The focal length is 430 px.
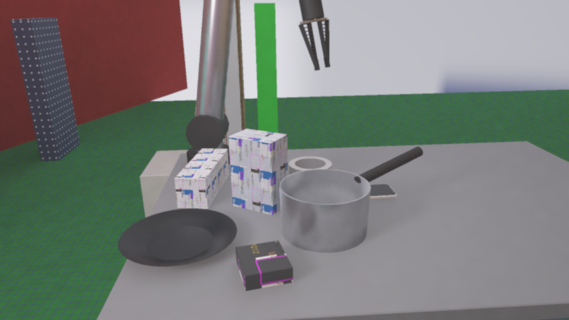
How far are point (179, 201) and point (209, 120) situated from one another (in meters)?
0.274

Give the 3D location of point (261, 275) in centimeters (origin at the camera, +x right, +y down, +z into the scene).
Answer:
(-3.5, 17.8, 66.0)

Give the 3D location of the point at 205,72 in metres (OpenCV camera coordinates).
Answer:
(-0.203, -0.225, 1.102)

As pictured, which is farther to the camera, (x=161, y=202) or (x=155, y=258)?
(x=161, y=202)

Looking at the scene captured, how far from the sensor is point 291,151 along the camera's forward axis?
1.295 m

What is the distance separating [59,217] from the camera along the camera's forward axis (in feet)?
7.653

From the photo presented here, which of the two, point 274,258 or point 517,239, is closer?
point 274,258

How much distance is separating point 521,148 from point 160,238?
1.069 m

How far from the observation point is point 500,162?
3.870 feet

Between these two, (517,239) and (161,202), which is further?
(161,202)

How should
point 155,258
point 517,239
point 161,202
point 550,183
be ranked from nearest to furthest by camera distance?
point 155,258 → point 517,239 → point 161,202 → point 550,183

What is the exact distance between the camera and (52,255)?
1.972m

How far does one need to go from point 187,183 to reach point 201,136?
0.825 ft

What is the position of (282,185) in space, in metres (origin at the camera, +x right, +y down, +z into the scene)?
(-0.003, 0.050, 0.831)

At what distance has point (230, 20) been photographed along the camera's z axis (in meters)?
1.079

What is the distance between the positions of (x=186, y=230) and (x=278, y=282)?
25.0 centimetres

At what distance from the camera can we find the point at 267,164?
866 mm

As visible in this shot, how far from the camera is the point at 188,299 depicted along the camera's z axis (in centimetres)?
64.6

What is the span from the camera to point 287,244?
79.1 centimetres

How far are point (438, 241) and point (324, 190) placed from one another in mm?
243

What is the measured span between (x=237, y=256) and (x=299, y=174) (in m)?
0.234

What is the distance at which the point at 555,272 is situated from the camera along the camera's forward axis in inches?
27.36

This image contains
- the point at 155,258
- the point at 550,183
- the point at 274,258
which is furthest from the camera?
the point at 550,183
